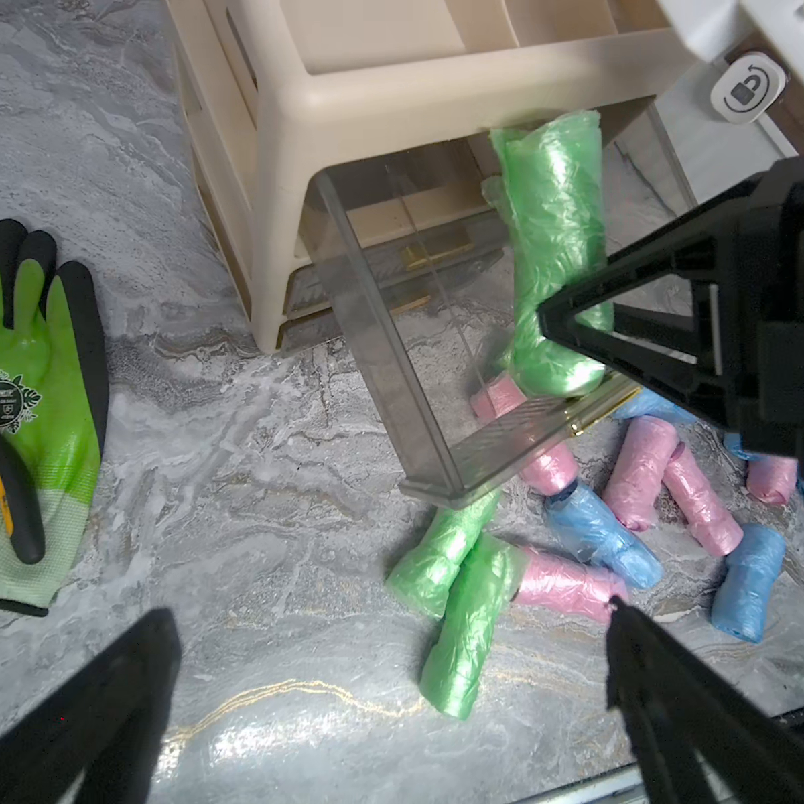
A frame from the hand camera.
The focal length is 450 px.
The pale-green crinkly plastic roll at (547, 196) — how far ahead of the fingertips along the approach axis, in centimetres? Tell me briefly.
Roughly 13.7cm ahead of the tips.
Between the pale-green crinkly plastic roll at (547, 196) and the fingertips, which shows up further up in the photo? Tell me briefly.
The pale-green crinkly plastic roll at (547, 196) is further up in the photo.
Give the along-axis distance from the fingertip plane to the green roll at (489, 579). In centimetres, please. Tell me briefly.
Estimated 17.6cm.
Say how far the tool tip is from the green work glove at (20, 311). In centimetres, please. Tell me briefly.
My estimate: 34.1cm.
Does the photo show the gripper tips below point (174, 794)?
No.
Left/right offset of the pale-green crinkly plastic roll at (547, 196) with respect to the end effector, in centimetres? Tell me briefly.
6.3cm to the right or so.
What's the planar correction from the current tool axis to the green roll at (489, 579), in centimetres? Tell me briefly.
The gripper should go 7.0cm to the right and 18.9cm down.
